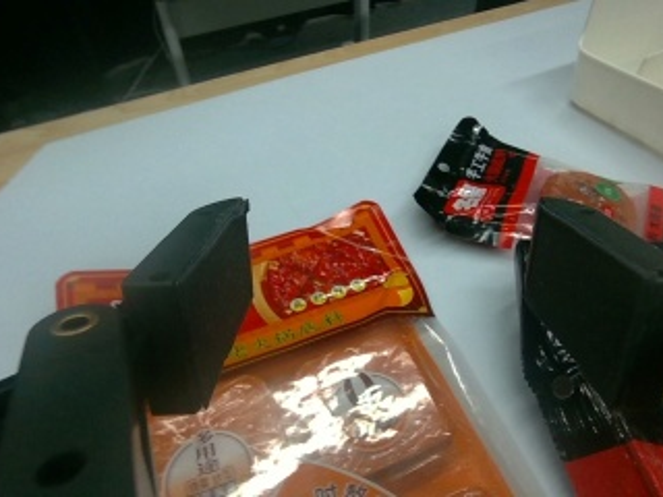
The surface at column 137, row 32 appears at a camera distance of 186 cm.
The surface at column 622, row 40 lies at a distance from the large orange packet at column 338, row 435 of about 42 cm.
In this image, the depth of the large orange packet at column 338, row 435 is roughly 18 cm.
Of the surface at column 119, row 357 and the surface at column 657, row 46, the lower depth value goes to the surface at column 119, row 357.
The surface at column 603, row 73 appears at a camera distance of 34 cm.
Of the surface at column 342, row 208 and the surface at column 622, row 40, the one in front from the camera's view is the surface at column 342, row 208.
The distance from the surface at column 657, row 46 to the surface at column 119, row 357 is 51 cm.
